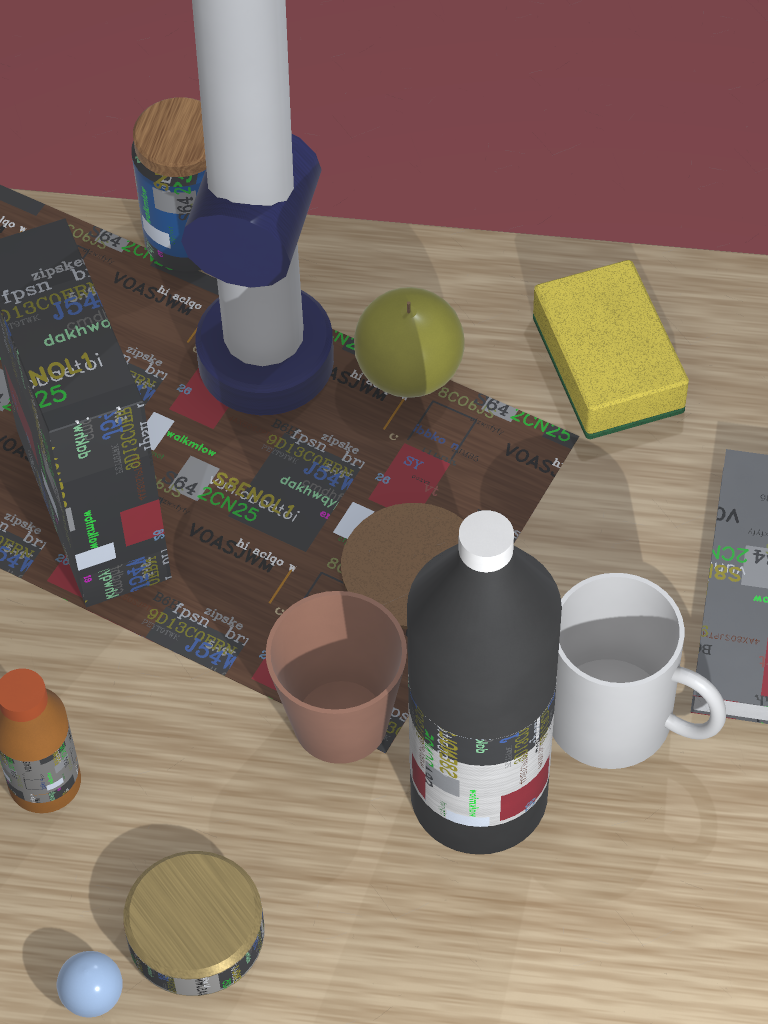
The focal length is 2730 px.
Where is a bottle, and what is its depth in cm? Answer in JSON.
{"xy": [482, 688], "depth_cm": 154.2}
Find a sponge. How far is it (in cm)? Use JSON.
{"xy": [609, 349], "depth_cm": 188.7}
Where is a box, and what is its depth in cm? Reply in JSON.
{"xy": [79, 415], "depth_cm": 165.6}
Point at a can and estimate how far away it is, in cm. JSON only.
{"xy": [194, 923], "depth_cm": 166.4}
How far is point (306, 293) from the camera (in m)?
1.924
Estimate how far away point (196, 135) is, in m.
1.887
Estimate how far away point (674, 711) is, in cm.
177.7
